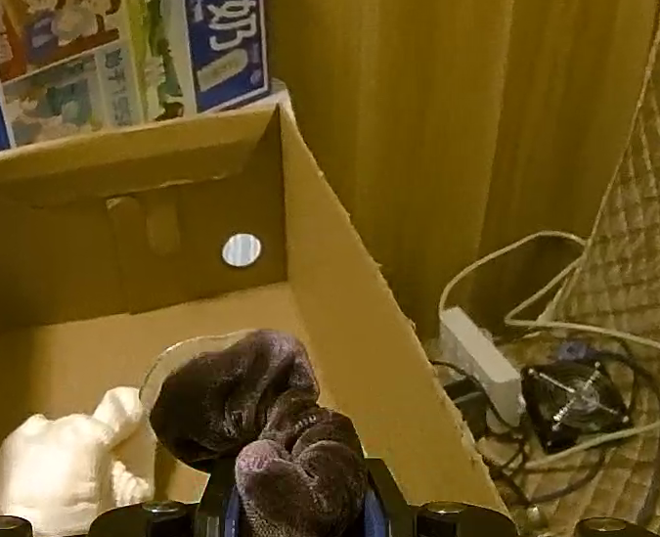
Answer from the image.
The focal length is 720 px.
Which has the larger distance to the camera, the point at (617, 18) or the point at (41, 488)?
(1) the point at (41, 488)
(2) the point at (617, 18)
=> 2
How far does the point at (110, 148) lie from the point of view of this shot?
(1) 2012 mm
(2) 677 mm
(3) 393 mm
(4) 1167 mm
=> 3
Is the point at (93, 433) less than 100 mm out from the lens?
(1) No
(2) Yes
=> 1
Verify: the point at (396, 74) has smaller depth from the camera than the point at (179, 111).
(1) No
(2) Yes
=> 1
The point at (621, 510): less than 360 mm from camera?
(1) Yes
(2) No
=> 2
